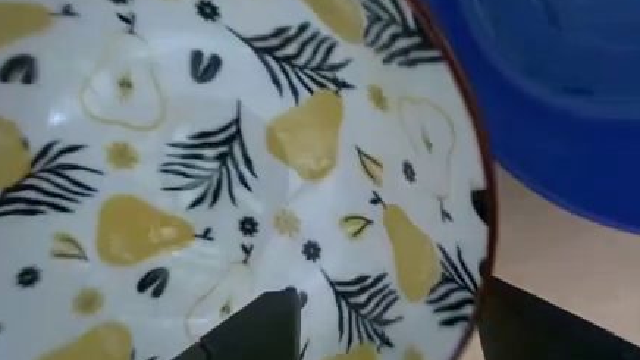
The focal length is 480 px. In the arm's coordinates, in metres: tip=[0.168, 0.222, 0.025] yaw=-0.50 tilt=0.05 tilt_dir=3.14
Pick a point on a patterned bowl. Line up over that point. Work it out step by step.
Patterned bowl: pixel (175, 141)
Spot straight below the gripper: (380, 249)
Error right in the picture ≈ -0.055 m
Error up in the picture ≈ 0.029 m
Picture right, in the arm's axes = (cos(yaw), sin(yaw)) = (cos(-0.50), sin(-0.50)) = (0.878, -0.479)
Picture up, in the arm's axes = (-sin(yaw), cos(yaw)) = (0.479, 0.878)
Move = error right × picture right + error up × picture up = -0.055 × (0.878, -0.479) + 0.029 × (0.479, 0.878) = (-0.034, 0.052) m
Goal = tip + move = (0.168, 0.222) + (-0.034, 0.052) = (0.134, 0.274) m
Length of the move = √((-0.034)² + 0.052²) = 0.062 m
Lined up before moving (within 0.02 m)? 0.062 ≥ 0.02, so no
